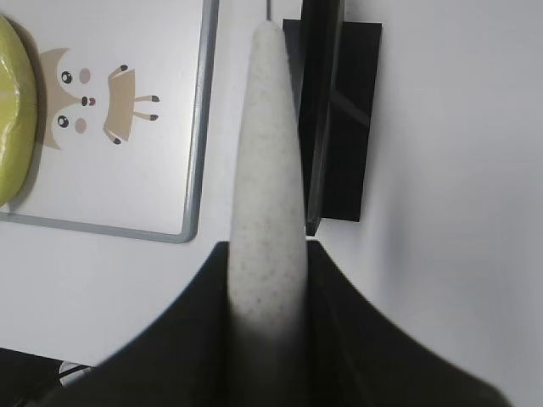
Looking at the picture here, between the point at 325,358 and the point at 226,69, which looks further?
the point at 226,69

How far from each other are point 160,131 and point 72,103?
3.35 inches

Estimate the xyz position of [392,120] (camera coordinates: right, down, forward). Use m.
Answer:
(0.096, -0.054, 0.336)

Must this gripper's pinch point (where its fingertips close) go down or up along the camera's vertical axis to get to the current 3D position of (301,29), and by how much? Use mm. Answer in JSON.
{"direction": "up", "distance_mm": 108}

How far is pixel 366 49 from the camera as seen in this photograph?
13.10 inches

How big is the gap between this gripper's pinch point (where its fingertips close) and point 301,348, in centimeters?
3.6

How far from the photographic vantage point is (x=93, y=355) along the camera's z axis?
383mm

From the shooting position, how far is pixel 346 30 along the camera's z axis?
334 mm

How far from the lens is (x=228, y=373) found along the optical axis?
0.09 meters

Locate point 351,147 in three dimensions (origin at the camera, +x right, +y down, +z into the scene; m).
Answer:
(0.064, -0.033, 0.338)

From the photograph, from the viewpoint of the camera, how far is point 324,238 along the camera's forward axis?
349 mm

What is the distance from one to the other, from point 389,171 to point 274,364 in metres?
0.28

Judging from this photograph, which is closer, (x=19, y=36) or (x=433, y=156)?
(x=433, y=156)

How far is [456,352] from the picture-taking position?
33.6 centimetres

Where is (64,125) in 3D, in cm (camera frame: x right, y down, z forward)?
(-18.6, -5.5, 37.3)

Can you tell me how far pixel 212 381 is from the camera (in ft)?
0.23

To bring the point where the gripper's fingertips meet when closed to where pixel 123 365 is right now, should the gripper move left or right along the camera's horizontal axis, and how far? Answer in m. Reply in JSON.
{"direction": "left", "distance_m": 0.022}

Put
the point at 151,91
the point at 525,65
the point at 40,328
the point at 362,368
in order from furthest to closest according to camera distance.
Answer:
the point at 40,328 > the point at 151,91 > the point at 525,65 > the point at 362,368

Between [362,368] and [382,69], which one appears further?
[382,69]

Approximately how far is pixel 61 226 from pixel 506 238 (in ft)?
1.24

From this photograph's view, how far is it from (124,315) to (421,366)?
362mm

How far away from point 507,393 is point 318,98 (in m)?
0.29

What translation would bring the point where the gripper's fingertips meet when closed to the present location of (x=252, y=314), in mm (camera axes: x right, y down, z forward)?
(-3, 1, -35)

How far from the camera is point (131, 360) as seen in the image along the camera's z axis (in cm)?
6.6

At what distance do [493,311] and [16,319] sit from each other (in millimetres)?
420

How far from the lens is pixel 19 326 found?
1.291 ft

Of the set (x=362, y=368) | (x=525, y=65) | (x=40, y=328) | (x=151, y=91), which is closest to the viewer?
(x=362, y=368)
